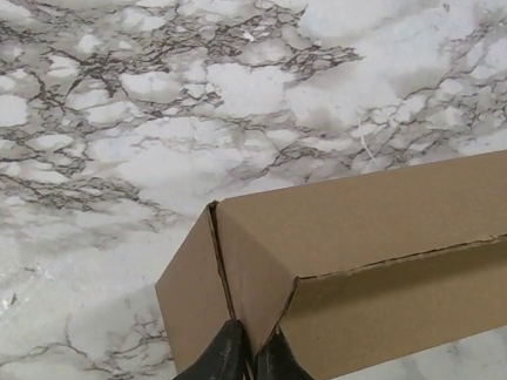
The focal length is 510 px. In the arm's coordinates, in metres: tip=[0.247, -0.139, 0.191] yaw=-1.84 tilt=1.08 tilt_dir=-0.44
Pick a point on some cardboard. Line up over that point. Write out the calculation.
Cardboard: pixel (387, 262)
Where the gripper would land: (173, 346)
Offset right in the picture ≈ 0.032 m
Offset up in the picture ≈ 0.019 m
Picture right, in the arm's axes = (cos(yaw), sin(yaw)) = (cos(-1.84), sin(-1.84)) = (-0.266, -0.964)
Picture up, in the arm's axes = (-sin(yaw), cos(yaw)) = (0.964, -0.266)
Move = offset right × picture right + offset up × picture up = 0.032 × (-0.266, -0.964) + 0.019 × (0.964, -0.266) = (0.010, -0.036) m
Goal = tip + move = (0.247, -0.139) + (0.010, -0.036) = (0.257, -0.175) m
Distance to move = √(0.010² + (-0.036)²) = 0.037 m
Lined up to begin with (within 0.02 m)? 0.037 ≥ 0.02, so no
